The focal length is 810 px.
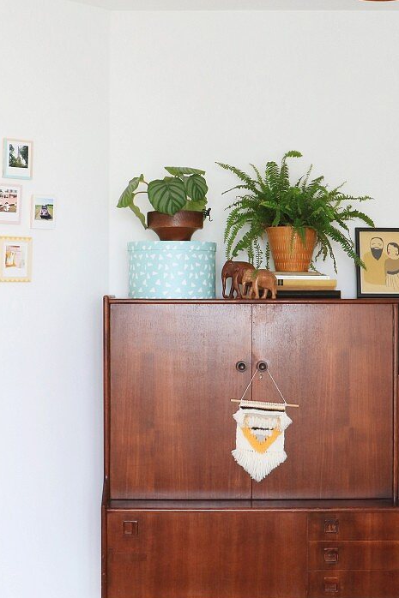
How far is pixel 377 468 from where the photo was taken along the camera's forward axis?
293 centimetres

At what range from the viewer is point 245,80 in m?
3.31

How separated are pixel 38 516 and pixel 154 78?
5.91 feet

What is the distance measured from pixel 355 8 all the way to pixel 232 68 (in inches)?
22.1

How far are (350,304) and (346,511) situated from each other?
2.36 feet

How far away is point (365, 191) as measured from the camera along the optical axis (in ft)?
11.0

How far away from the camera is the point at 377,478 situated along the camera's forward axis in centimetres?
293

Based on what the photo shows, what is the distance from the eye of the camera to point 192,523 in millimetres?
2832

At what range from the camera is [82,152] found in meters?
3.24

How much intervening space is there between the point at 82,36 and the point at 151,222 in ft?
2.77

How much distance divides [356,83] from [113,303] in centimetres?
139

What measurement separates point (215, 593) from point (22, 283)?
1323 mm

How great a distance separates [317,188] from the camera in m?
3.06

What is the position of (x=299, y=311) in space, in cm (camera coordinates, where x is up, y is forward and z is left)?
(-4, 291, -36)

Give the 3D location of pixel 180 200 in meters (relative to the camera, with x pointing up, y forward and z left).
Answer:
(0.36, 2.95, 0.07)

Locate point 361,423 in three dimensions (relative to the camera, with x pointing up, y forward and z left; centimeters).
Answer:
(-45, 293, -58)

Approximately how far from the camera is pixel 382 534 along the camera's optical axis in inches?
113

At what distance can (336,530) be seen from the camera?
2.86m
